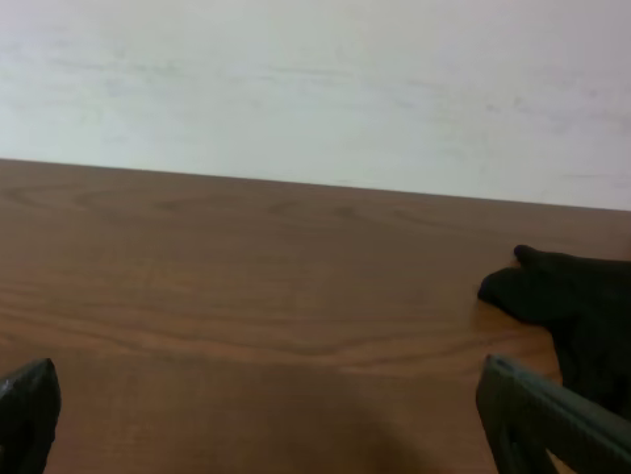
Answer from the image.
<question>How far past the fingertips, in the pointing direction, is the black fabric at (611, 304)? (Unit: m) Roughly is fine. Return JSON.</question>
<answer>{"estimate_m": 0.25}</answer>
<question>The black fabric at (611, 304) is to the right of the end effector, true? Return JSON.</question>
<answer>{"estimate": true}</answer>
